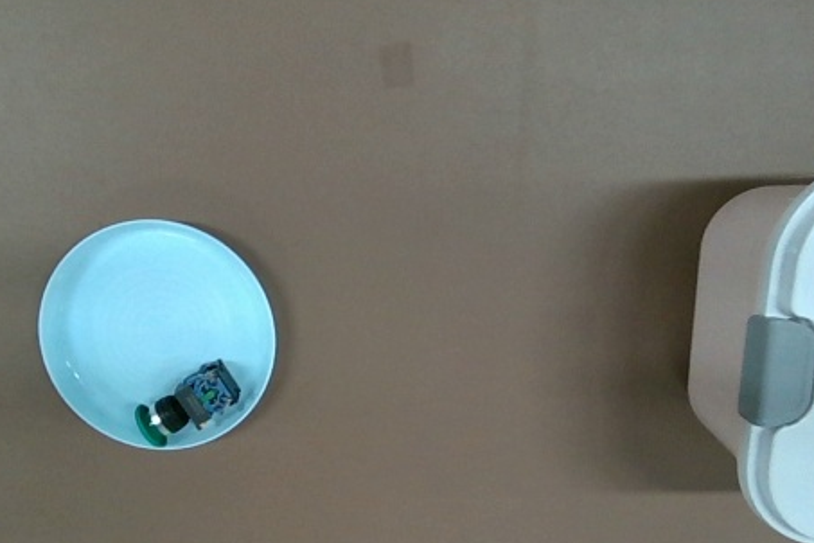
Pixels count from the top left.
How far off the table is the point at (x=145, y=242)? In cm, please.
Its height is 0.0 centimeters.
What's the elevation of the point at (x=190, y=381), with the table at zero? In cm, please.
It's 2.7 centimeters up.
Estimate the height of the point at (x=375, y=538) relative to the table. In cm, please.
It's 0.0 centimeters up.
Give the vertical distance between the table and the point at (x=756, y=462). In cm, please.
Its height is 13.9 centimeters.
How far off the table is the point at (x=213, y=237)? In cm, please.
It's 1.9 centimeters up.
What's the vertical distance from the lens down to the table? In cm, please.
The camera is at 53.3 centimeters.
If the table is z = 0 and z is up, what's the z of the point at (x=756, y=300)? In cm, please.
It's 13.1 centimeters up.
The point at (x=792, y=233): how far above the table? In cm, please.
It's 14.1 centimeters up.
